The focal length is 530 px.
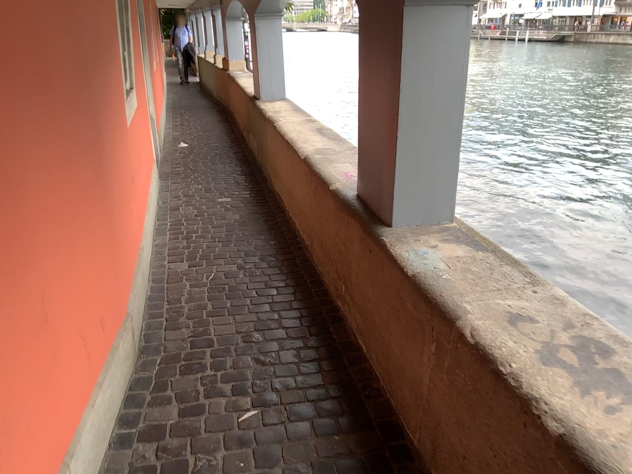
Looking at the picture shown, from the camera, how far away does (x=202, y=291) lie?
2.89m

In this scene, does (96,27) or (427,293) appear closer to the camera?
(427,293)

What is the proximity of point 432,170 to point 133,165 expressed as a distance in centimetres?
162

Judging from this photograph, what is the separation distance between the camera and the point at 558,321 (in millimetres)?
1485

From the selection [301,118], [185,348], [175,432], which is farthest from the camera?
[301,118]

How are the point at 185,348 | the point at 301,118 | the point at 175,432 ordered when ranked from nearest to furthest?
the point at 175,432, the point at 185,348, the point at 301,118

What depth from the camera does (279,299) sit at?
111 inches

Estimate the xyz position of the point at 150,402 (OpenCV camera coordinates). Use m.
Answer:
(-0.62, 0.64, 2.03)

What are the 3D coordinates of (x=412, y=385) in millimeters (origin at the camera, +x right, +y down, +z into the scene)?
(349, 509, 1808)

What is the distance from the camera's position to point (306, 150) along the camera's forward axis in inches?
135

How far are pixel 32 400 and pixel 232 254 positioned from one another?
6.93ft

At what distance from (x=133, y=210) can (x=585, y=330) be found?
2.13 meters

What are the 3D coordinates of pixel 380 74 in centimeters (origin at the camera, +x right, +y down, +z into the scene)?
(28, -65, 210)

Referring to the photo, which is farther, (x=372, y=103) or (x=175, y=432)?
(x=372, y=103)

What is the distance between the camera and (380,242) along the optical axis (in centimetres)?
206

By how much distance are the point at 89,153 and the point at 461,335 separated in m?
1.33

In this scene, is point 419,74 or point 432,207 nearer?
point 419,74

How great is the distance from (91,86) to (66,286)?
0.74 m

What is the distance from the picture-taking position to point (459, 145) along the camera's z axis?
209 centimetres

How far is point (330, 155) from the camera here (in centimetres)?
331

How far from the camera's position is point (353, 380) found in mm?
2170

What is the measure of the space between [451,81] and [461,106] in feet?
0.37

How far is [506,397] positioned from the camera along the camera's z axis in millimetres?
1240
